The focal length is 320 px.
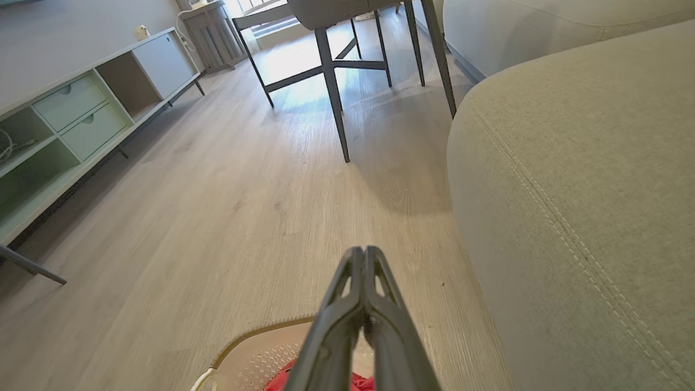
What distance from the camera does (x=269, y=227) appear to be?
0.944 metres

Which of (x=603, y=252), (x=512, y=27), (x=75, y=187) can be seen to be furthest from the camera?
(x=75, y=187)

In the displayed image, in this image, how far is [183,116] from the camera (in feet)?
7.541

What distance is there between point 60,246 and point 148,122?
1426 millimetres

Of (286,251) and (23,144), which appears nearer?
(286,251)

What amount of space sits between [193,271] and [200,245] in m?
0.109

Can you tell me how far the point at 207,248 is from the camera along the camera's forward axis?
96.4 centimetres

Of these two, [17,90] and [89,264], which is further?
[17,90]

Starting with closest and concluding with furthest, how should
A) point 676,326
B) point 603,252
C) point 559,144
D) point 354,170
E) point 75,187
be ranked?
point 676,326
point 603,252
point 559,144
point 354,170
point 75,187

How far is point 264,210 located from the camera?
101.9cm

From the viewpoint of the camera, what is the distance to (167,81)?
85.36 inches

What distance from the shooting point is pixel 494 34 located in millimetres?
887

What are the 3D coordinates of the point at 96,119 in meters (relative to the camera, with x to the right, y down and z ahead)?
(-1.268, -0.382, 1.608)

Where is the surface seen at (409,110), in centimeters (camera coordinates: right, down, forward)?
(24.7, -33.5, 123.8)

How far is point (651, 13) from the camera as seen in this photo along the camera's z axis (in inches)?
19.02

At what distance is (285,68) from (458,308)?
93.52 inches

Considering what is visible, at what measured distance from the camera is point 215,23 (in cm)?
305.6

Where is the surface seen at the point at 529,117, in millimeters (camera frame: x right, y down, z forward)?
(204, -87, 344)

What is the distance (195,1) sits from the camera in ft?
9.755

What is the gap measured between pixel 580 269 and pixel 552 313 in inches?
1.77

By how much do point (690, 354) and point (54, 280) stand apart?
1.523 m

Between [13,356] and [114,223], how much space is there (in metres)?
0.563

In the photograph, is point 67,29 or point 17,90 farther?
point 67,29
